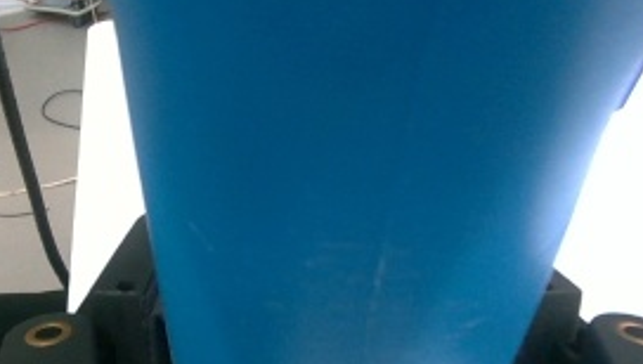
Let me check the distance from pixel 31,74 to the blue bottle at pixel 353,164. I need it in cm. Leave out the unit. 239.3
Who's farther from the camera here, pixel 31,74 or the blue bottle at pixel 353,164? pixel 31,74
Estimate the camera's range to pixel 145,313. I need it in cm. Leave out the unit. 7.3
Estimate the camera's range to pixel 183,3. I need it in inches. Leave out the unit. 1.6
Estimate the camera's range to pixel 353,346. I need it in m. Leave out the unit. 0.061
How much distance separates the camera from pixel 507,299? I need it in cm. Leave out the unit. 6.3
